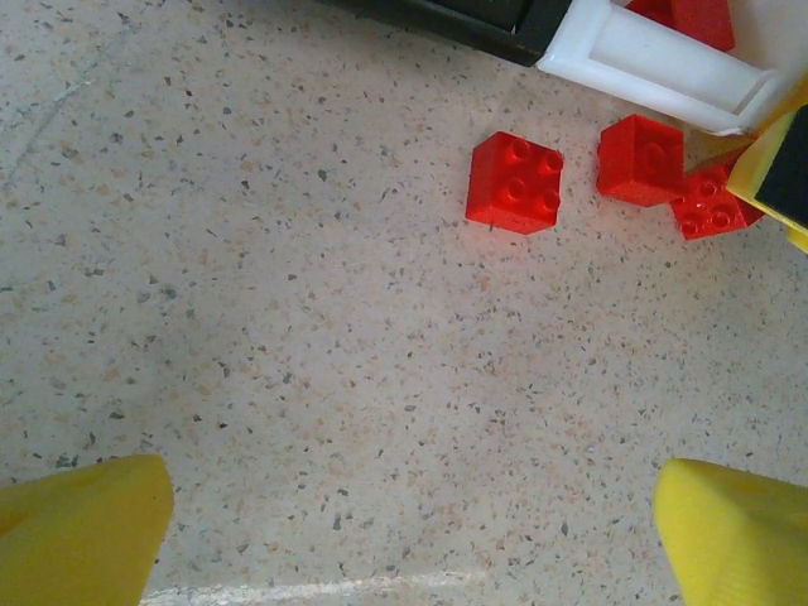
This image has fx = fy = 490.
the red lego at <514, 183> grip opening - 3.5 centimeters
